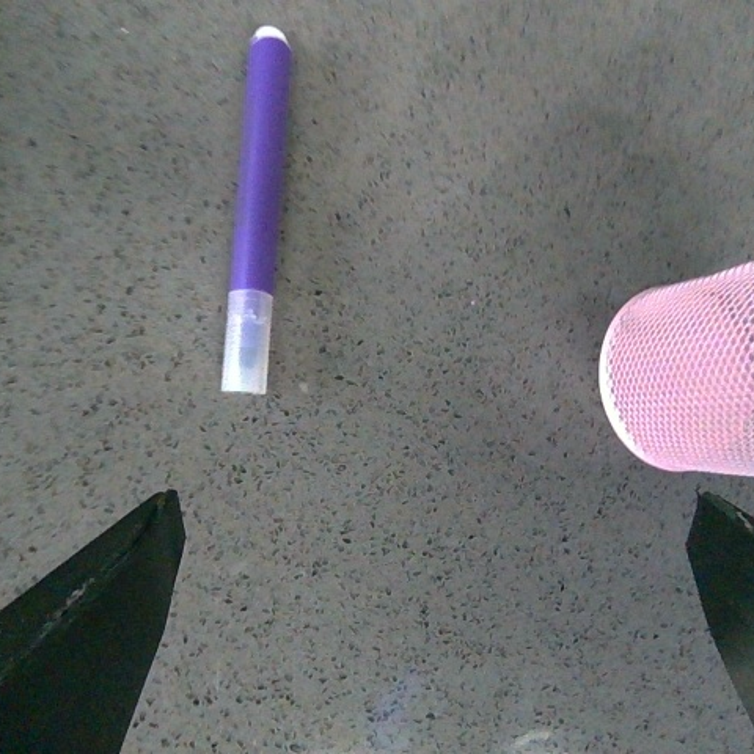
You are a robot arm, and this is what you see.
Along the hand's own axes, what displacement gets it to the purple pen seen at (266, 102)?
left 1.8 inches; up 1.8 inches; forward 6.5 inches
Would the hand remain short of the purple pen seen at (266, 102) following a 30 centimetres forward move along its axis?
no
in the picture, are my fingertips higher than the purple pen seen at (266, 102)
no
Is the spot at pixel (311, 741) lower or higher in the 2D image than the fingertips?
lower
